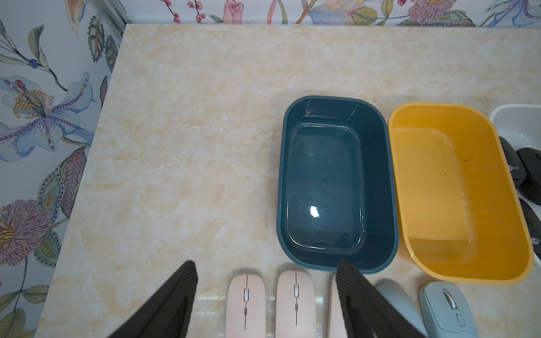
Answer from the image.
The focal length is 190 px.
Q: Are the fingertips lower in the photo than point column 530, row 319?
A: No.
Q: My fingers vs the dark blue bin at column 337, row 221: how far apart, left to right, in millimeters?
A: Right 115 millimeters.
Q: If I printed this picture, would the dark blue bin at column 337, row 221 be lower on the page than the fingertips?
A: No.
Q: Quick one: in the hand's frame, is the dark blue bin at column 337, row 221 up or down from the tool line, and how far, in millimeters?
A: Down 133 millimeters.
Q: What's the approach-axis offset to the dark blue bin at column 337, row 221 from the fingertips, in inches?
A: Approximately 7.1 inches.
